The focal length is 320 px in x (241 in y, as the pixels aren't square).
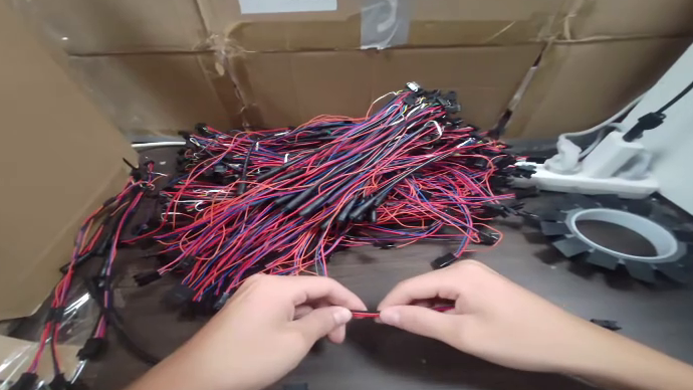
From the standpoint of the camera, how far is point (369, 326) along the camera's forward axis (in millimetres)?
246

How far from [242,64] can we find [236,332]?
0.39m

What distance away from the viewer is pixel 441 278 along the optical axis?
0.633 ft

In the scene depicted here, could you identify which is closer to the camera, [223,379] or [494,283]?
[223,379]

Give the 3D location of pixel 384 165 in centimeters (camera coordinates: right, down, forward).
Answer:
(3.5, -3.6, 31.0)

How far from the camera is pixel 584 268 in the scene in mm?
307

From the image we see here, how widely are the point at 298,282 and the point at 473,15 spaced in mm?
375

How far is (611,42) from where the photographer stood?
1.227ft

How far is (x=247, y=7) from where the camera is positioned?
0.34 meters

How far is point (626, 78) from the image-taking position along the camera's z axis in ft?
1.38

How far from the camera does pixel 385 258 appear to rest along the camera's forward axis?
0.31 meters

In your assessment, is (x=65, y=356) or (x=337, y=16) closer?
(x=65, y=356)

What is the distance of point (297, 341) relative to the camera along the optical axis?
0.538ft

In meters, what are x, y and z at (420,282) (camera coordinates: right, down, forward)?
(0.047, 0.076, 0.200)

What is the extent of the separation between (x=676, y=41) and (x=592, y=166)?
18.5 centimetres

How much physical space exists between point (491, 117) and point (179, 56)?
0.41 meters

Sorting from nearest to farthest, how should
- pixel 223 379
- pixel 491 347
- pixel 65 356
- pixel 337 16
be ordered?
1. pixel 223 379
2. pixel 491 347
3. pixel 65 356
4. pixel 337 16

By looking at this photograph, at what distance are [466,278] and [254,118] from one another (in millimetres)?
408

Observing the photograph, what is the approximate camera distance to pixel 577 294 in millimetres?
281

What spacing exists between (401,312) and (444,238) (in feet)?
0.53

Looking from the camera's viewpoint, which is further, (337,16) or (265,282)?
(337,16)

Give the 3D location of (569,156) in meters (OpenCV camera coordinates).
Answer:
(0.252, -0.055, 0.386)

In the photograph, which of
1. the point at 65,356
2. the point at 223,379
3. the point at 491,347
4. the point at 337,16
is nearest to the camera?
the point at 223,379
